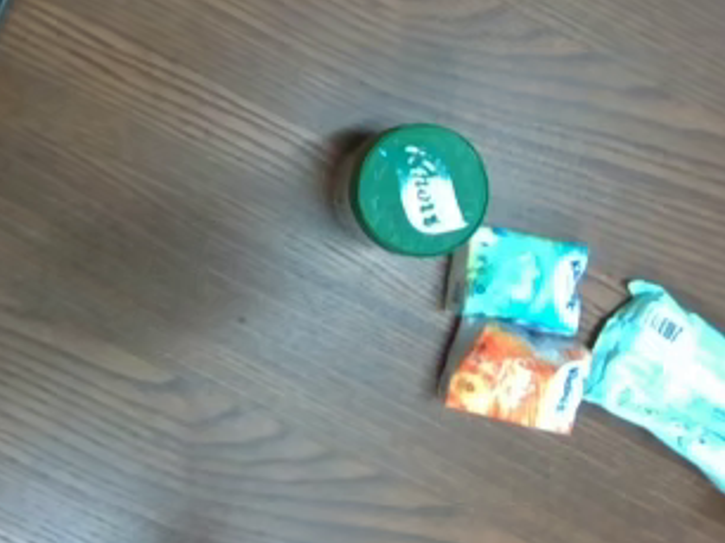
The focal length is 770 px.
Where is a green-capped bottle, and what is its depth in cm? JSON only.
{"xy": [413, 183], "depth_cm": 36.9}
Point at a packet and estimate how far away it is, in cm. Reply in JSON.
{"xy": [676, 380], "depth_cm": 44.3}
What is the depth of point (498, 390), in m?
0.424
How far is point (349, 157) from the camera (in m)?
0.455
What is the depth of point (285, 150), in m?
0.453
